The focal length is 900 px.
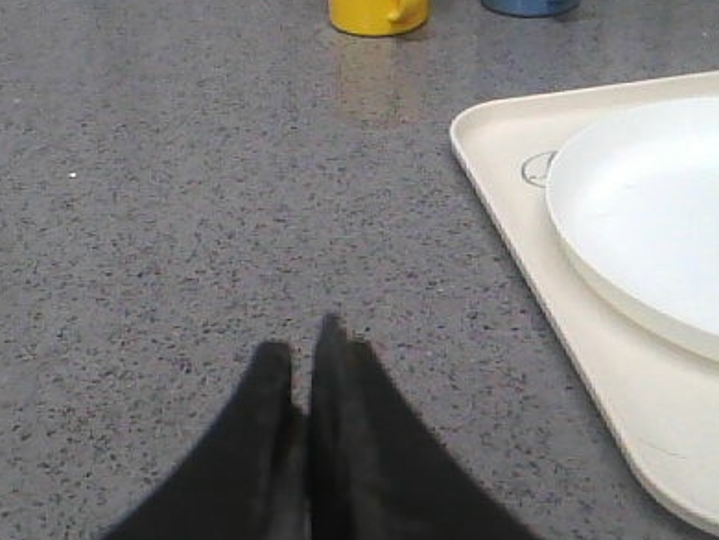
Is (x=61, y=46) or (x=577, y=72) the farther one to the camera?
(x=61, y=46)

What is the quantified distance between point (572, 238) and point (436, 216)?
0.06m

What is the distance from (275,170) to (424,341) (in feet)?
0.47

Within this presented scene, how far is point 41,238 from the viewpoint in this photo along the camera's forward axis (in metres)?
0.40

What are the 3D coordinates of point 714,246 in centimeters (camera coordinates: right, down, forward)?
(14.5, -1.0, 37.8)

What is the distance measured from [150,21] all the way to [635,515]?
47.4cm

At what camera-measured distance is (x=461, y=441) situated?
0.30 m

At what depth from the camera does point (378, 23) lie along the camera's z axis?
1.880 ft

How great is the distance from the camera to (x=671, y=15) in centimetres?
58.6

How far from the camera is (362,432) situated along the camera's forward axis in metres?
0.09

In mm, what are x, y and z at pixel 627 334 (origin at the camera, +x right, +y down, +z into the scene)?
(97, 23, 338)

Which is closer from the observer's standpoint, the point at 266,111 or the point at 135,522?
the point at 135,522

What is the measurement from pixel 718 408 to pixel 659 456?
3.1 cm

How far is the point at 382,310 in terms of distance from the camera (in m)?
0.35

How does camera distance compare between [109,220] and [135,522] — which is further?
[109,220]

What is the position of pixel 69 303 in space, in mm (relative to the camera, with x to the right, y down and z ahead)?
(-117, 13, 363)

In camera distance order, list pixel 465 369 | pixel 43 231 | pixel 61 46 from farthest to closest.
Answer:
1. pixel 61 46
2. pixel 43 231
3. pixel 465 369

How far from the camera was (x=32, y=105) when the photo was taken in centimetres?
51.3

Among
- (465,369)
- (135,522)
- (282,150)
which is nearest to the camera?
(135,522)

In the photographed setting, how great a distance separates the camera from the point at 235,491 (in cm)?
7.9

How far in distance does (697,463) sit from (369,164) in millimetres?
214

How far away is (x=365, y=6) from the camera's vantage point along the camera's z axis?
568mm

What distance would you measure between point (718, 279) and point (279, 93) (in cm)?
26.3
